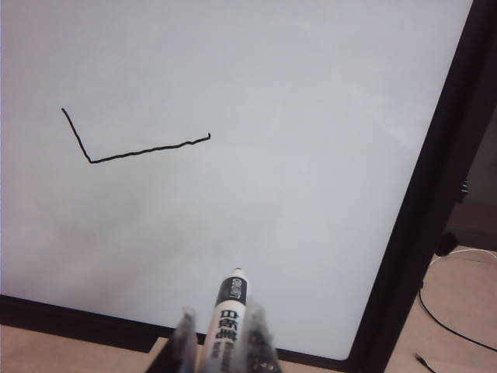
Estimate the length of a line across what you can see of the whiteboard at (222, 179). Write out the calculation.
Actual size ≈ 37.5 cm
Opposite edges: (6, 179), (409, 179)
Size in pixels = 409 - 6 = 403 px
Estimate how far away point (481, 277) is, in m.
1.83
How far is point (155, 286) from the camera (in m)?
0.38
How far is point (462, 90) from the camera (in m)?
0.27
